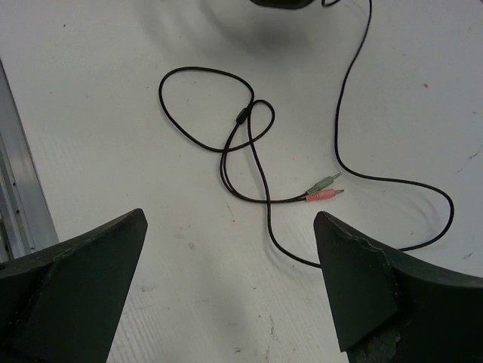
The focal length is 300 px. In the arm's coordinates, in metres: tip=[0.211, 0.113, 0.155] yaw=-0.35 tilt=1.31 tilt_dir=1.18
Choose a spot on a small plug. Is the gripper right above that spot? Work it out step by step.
Small plug: at (322, 184)
Where the gripper would land: (212, 264)
Error right in the picture ≈ 0.113 m
Error up in the picture ≈ 0.086 m
Picture right, in the arm's axes = (cos(yaw), sin(yaw)) = (cos(-0.35), sin(-0.35)) = (0.939, -0.343)
Picture up, in the arm's axes = (-sin(yaw), cos(yaw)) = (0.343, 0.939)
Move = error right × picture right + error up × picture up = 0.113 × (0.939, -0.343) + 0.086 × (0.343, 0.939) = (0.136, 0.042) m
Target = tip + move = (0.211, 0.113) + (0.136, 0.042) = (0.347, 0.155) m
Distance to move = √(0.136² + 0.042²) = 0.142 m
Lined up (within 0.02 m)? 0.142 ≥ 0.02, so no
